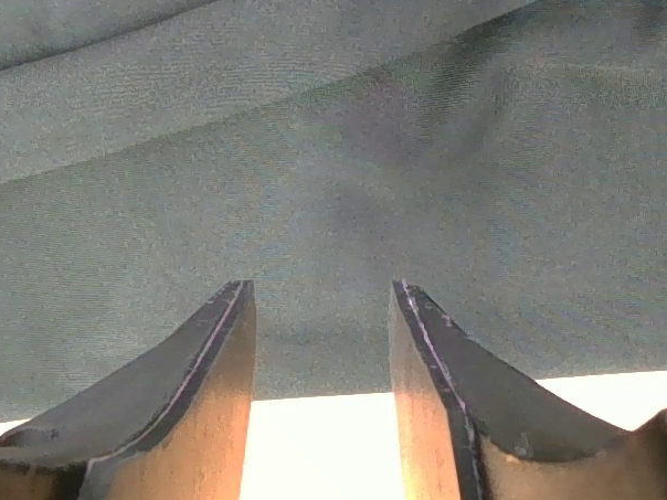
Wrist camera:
> How far does the t-shirt seen at [488, 139] lie from the point of view of this shot? No need to be exact.
Around 18 cm.
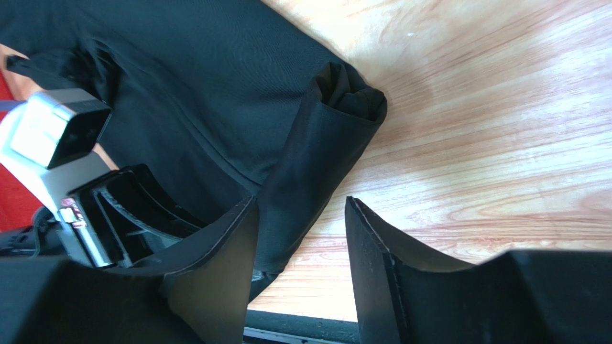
> How far does the point at [217, 183] lie from the point of view of this shot? No need to be exact.
Around 26 cm.
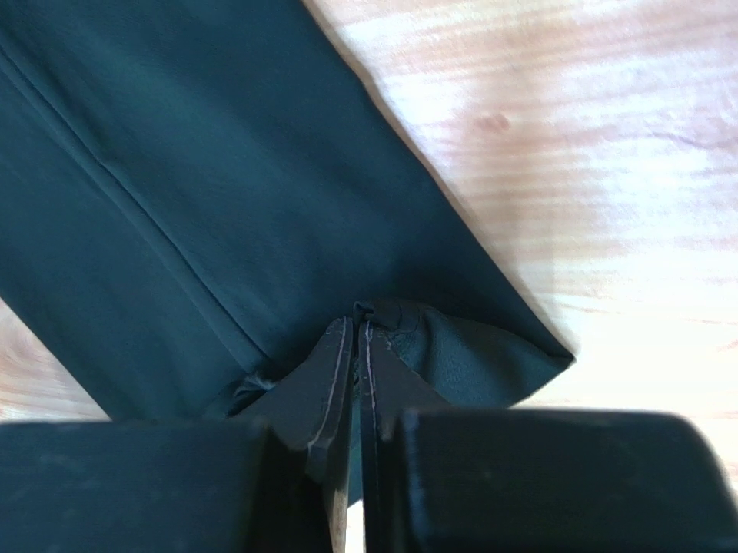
> How far does the dark fabric seen at [159, 173] lie from the point of view of this shot? No need to be exact.
Around 20 cm.
